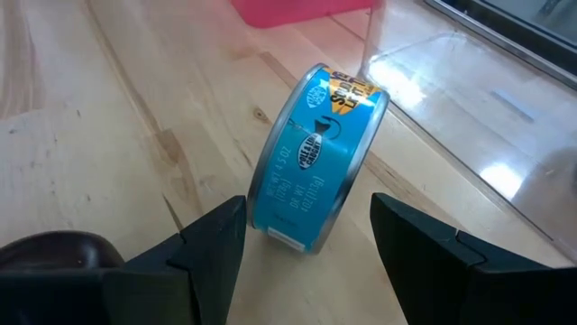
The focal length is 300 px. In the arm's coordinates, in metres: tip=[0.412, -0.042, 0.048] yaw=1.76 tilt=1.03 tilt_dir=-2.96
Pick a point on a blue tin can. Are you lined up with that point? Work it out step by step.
Blue tin can: at (315, 176)
Going straight down, the gripper lands at: (315, 209)
Offset right in the picture ~ -0.001 m
Offset up in the picture ~ 0.006 m
Picture right, in the arm's axes = (cos(yaw), sin(yaw)) = (cos(1.76), sin(1.76)) = (-0.188, 0.982)
Picture up, in the arm's axes = (-sin(yaw), cos(yaw)) = (-0.982, -0.188)
Move = offset right * picture right + offset up * picture up = -0.001 * (-0.188, 0.982) + 0.006 * (-0.982, -0.188) = (-0.006, -0.002) m
Target = tip + move = (0.412, -0.042) + (-0.006, -0.002) = (0.406, -0.044) m
Distance to move = sqrt((-0.006)**2 + (-0.002)**2) = 0.006 m
Lined up (within 0.02 m)? 0.006 < 0.02, so yes
